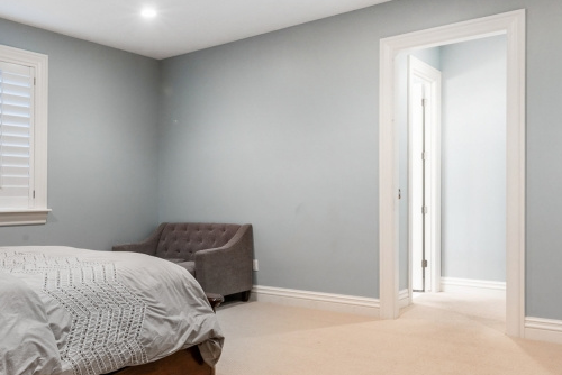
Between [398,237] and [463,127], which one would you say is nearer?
[398,237]

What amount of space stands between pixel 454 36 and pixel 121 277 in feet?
11.1

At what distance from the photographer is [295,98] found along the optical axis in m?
5.23

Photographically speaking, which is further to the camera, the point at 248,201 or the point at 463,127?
the point at 463,127

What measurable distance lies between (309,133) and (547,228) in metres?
2.10

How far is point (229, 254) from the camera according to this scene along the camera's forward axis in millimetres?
5001

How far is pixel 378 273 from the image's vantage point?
4692 millimetres

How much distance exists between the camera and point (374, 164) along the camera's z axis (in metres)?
4.76

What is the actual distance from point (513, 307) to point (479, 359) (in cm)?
75

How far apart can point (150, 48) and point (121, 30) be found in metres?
0.68

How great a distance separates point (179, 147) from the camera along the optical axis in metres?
5.98

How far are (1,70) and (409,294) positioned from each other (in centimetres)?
423

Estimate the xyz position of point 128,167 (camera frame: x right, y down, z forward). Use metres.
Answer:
(-1.67, -0.21, 5.73)

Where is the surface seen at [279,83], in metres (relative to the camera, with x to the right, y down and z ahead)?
(-0.04, -0.99, 5.32)

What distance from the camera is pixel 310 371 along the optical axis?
310 cm

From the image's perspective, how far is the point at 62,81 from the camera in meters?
5.03

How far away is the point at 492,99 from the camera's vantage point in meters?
6.25

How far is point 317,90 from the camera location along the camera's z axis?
16.7 feet

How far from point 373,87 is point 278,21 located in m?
1.10

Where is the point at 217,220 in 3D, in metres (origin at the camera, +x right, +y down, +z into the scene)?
(-0.69, 0.36, 5.65)

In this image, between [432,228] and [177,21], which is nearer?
[177,21]
